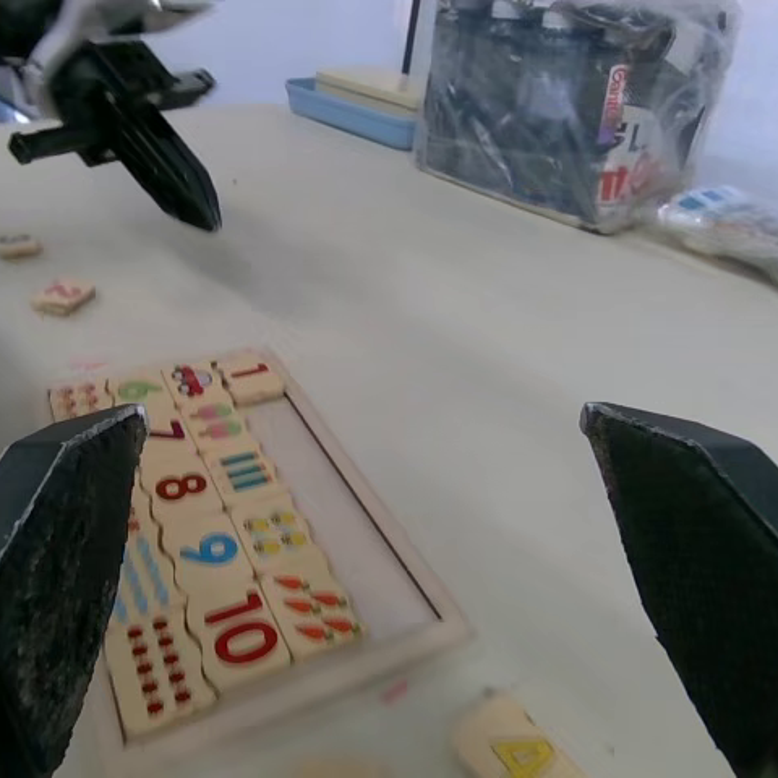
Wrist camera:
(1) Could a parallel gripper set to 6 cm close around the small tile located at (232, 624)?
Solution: yes
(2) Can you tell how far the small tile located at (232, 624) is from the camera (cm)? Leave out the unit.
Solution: 21.7
